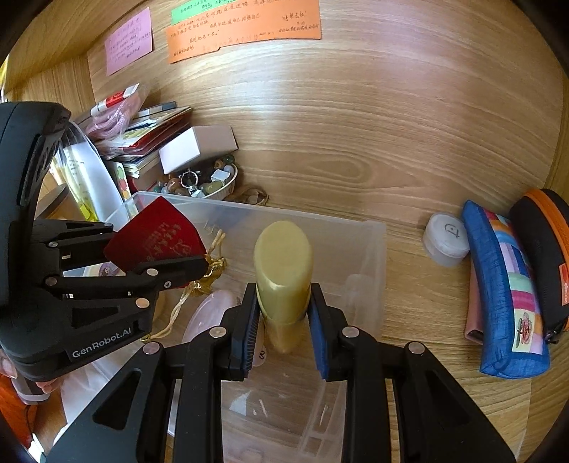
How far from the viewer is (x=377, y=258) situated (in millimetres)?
123

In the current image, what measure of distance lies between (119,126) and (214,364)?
0.29m

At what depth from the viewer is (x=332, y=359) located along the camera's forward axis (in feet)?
0.21

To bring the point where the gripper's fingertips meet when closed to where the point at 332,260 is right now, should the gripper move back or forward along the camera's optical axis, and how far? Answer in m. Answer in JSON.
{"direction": "forward", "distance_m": 0.049}

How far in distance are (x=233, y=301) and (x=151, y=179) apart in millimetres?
215

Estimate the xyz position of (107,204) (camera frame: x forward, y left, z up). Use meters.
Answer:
(0.259, 0.269, 0.050)

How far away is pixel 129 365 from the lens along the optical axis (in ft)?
0.17

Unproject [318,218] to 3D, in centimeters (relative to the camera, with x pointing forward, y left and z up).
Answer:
(15.5, -2.7, 1.3)

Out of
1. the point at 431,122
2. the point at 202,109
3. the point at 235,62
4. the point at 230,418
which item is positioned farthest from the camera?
the point at 202,109

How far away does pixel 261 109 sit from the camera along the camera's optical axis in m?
0.23

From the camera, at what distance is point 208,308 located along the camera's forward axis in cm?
13.1

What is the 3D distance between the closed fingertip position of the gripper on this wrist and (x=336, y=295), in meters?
0.08

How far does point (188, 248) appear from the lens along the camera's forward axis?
15.5 centimetres

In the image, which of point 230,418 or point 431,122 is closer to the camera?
point 230,418

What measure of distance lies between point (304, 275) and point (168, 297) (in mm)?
171

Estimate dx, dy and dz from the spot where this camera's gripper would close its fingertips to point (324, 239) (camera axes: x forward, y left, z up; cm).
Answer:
(3.7, -3.2, 3.4)

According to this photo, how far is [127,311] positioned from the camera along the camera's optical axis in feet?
0.25

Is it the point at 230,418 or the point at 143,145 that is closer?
the point at 230,418

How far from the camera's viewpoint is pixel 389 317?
0.553 feet

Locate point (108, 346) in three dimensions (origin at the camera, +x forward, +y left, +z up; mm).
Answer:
(62, 73, -46)

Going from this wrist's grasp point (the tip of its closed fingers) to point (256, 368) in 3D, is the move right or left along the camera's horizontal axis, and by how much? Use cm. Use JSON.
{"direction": "left", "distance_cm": 2.0}

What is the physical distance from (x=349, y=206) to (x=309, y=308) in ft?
0.66

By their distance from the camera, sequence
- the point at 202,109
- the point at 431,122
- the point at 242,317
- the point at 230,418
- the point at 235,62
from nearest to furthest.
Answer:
the point at 242,317
the point at 230,418
the point at 431,122
the point at 235,62
the point at 202,109

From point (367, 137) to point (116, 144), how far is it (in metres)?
0.28

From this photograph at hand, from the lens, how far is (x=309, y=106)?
20.6 cm

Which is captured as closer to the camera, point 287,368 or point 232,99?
point 287,368

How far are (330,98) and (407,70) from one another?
0.09m
